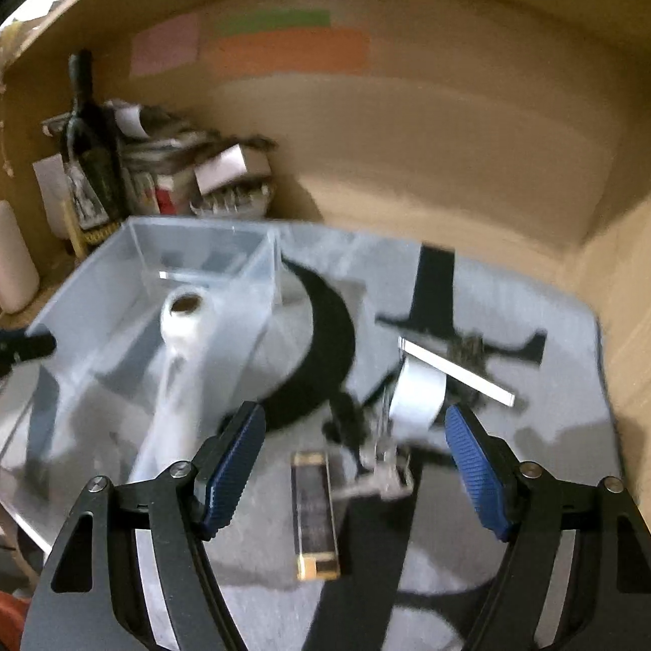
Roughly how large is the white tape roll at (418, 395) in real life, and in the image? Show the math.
Physical span ≈ 4.3 cm
Edge pixels: (409, 425), (428, 365)
Span in the image = sqrt((428 - 409)^2 + (425 - 365)^2) = 63 px
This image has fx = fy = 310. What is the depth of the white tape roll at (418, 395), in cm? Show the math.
Depth = focal length * physical span / span in the image = 310 * 4.3 / 63 = 21.2 cm
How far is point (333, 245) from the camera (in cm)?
34.3
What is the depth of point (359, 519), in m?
0.160
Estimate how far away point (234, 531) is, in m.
0.145
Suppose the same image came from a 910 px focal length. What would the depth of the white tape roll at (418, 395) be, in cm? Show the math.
Depth = focal length * physical span / span in the image = 910 * 4.3 / 63 = 62.1 cm
